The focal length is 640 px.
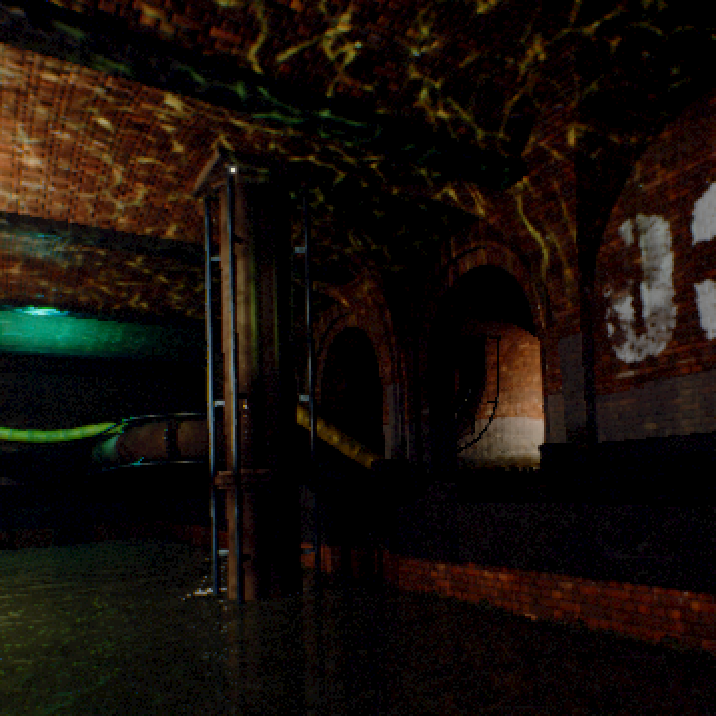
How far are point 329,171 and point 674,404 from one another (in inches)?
228

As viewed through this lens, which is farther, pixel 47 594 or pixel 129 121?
pixel 47 594

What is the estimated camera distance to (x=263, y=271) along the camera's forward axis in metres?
9.47

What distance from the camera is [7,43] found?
6623mm

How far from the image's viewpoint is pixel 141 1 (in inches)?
249

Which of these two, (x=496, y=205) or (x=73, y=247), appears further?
(x=73, y=247)

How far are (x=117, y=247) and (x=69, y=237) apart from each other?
2.25 feet

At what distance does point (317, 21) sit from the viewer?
21.5 ft

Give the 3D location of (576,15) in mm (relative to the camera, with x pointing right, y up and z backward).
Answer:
(2196, 3316, -6454)

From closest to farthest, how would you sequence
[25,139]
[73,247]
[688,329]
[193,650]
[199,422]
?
[688,329] → [25,139] → [73,247] → [199,422] → [193,650]

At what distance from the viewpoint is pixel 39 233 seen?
11033 mm

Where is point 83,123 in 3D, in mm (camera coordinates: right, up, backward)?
(-3154, 2716, -8825)

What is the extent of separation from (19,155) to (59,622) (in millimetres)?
16337

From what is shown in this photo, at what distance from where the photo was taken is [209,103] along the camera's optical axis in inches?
291

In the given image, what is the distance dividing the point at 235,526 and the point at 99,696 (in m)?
12.5

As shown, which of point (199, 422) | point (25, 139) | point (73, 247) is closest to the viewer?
point (25, 139)

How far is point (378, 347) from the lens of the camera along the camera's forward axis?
46.4 ft

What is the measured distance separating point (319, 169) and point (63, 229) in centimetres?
408

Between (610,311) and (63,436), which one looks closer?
(610,311)

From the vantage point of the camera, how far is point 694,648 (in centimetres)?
461

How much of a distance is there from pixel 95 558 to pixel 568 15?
20.8 metres

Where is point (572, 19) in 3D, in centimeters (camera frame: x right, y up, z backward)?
(217, 330, -651)

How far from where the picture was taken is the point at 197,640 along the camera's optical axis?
17.8 metres
